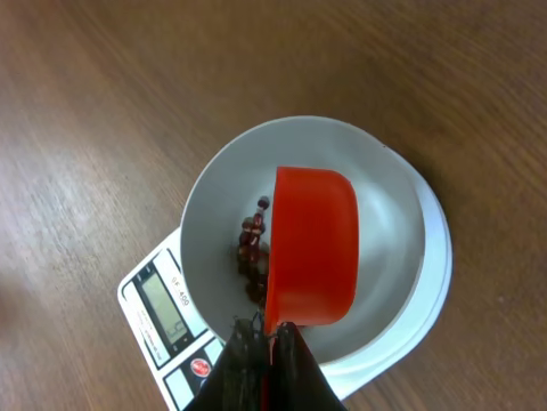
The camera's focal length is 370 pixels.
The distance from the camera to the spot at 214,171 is 0.200 metres.
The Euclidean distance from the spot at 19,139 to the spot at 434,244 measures 0.406 metres.
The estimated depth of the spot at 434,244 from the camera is 0.198 metres.
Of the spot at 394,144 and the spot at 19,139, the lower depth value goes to the spot at 394,144.
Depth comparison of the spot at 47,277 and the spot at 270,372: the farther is the spot at 47,277.
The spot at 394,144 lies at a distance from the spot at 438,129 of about 0.029 metres.
